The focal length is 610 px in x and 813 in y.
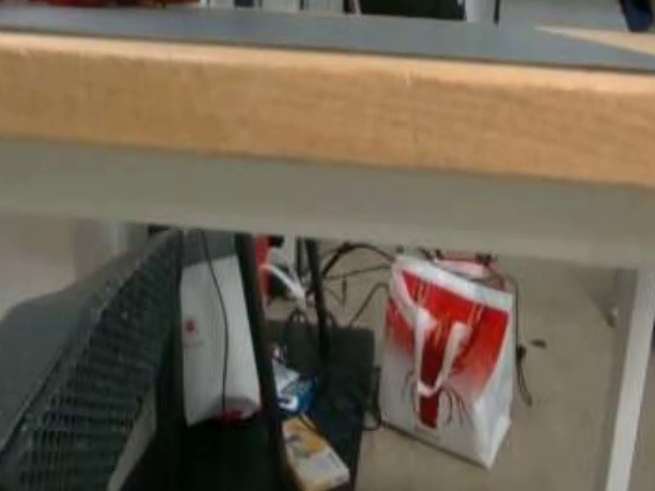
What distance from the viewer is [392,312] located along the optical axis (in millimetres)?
1422

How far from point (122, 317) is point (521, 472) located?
140.0cm

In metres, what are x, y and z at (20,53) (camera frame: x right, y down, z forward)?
(-0.089, -0.042, 0.185)

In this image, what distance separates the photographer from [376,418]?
4.949 feet

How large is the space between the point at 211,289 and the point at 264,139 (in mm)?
1055

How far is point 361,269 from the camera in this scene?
2243mm

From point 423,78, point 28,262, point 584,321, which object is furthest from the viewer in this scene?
point 584,321

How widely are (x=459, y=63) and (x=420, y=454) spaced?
4.267ft

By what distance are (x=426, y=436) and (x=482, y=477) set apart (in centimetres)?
14.7

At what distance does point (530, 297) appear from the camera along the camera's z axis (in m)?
2.158

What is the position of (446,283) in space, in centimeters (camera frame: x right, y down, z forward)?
(27.2, 6.5, 136.7)

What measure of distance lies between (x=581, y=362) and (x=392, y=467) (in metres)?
0.743

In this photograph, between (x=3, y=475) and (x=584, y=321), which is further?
(x=584, y=321)

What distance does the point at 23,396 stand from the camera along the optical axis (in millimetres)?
78

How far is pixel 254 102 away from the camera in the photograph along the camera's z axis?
0.174 m

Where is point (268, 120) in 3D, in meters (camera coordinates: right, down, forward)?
(-0.016, -0.026, 0.174)

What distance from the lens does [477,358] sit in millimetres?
1305

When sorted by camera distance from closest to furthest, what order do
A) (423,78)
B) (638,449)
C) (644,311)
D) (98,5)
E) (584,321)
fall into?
(423,78) → (98,5) → (644,311) → (638,449) → (584,321)

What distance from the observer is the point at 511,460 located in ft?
4.567

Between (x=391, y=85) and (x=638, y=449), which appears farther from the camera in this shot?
(x=638, y=449)

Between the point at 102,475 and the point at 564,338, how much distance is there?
6.515 ft

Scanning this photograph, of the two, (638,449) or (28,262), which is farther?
(638,449)

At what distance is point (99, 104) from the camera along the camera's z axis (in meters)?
0.182
